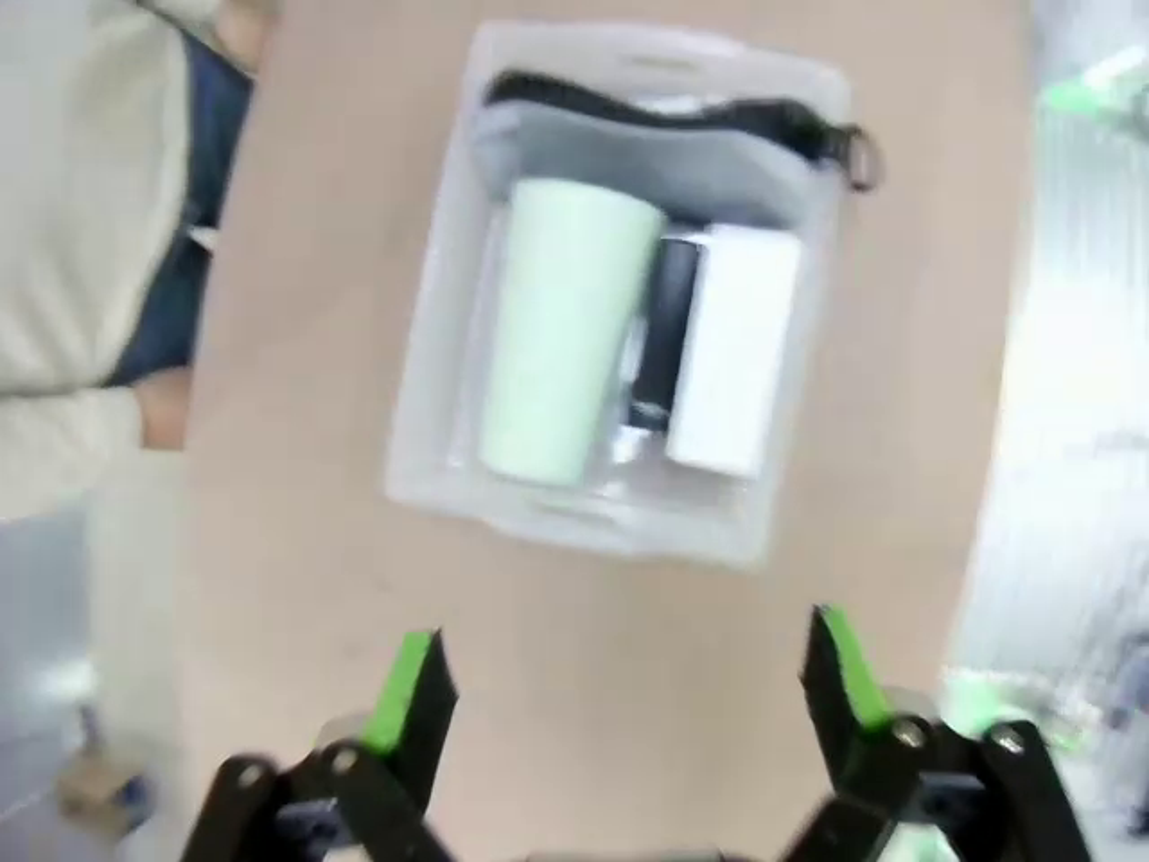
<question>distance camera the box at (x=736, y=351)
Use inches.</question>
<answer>13.2 inches</answer>
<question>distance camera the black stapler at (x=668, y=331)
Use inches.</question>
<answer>14.0 inches</answer>
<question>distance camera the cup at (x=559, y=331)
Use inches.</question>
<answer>13.6 inches</answer>
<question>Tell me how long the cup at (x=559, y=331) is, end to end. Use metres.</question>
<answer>0.169 metres</answer>
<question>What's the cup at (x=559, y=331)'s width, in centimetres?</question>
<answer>7.2 centimetres</answer>
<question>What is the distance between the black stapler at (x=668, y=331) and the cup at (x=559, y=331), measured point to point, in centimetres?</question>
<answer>6.1 centimetres</answer>
